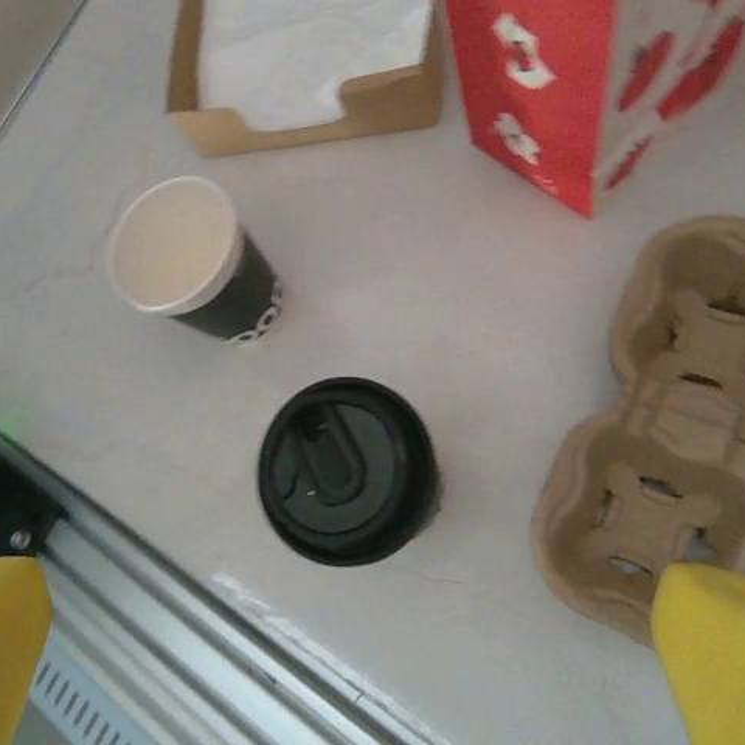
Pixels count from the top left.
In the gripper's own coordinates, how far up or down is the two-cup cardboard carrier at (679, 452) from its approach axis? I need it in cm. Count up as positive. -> -9.4
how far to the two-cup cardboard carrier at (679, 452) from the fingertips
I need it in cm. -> 25.7
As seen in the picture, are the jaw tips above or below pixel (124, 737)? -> above
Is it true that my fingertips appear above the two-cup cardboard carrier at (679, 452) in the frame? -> no
